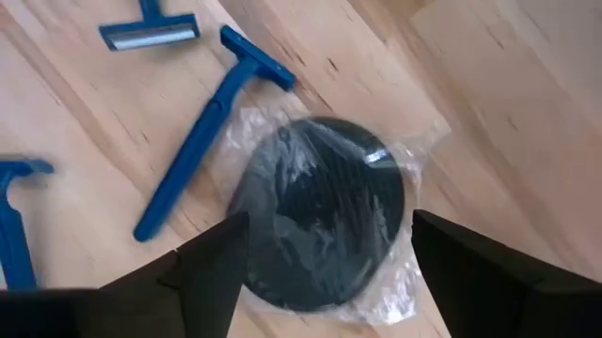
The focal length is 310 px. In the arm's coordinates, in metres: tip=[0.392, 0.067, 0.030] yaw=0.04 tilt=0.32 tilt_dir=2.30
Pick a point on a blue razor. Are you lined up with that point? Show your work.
Blue razor: pixel (209, 130)
Going straight down, the gripper lands at: (345, 202)
Error right in the image ≈ -0.065 m
Error up in the image ≈ 0.033 m
Image right, in the arm's axes = (cos(yaw), sin(yaw)) = (cos(0.04), sin(0.04)) = (0.999, 0.040)
Image up, in the arm's axes = (-sin(yaw), cos(yaw)) = (-0.040, 0.999)
Move = error right × image right + error up × image up = -0.065 × (0.999, 0.040) + 0.033 × (-0.040, 0.999) = (-0.066, 0.030) m
Target = tip + move = (0.392, 0.067) + (-0.066, 0.030) = (0.326, 0.097) m
Distance to move = √((-0.066)² + 0.030²) = 0.072 m
Lined up (within 0.02 m)? 0.072 ≥ 0.02, so no
